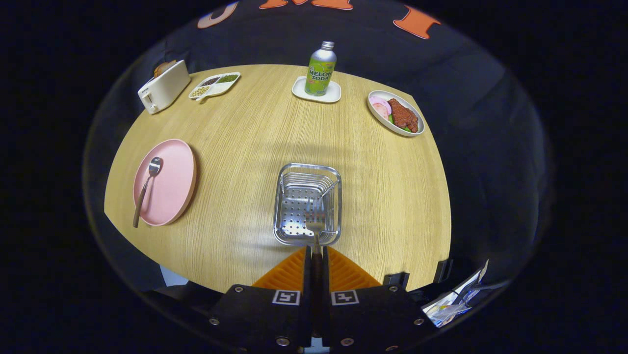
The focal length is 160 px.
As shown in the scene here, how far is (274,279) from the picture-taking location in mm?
85

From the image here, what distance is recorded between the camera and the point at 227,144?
295mm

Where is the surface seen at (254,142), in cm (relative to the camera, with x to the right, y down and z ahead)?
(-13.0, -9.7, 30.6)

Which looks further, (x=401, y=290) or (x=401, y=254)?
(x=401, y=254)

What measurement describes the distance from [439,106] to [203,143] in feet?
3.091

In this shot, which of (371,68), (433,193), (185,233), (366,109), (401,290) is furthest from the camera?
(371,68)

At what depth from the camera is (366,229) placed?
0.273 m

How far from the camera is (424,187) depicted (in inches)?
13.16

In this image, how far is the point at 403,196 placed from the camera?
0.313m

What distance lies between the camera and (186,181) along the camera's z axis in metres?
0.239

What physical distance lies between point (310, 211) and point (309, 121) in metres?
0.234

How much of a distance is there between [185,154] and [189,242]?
8.20 inches

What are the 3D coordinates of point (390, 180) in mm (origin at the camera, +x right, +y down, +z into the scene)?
(158, -7, 322)

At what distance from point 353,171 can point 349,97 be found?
0.287 metres

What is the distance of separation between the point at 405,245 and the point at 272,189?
291 millimetres

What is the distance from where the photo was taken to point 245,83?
14.98 inches

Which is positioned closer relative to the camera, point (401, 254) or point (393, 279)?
point (393, 279)

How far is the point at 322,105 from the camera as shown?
37.8cm

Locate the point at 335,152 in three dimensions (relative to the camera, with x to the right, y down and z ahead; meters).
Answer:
(0.036, -0.073, 0.326)

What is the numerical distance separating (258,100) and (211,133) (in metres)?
0.161

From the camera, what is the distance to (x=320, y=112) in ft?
1.198

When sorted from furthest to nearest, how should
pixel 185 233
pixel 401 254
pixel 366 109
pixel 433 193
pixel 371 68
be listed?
1. pixel 371 68
2. pixel 366 109
3. pixel 433 193
4. pixel 401 254
5. pixel 185 233

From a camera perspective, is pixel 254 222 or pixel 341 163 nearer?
pixel 254 222
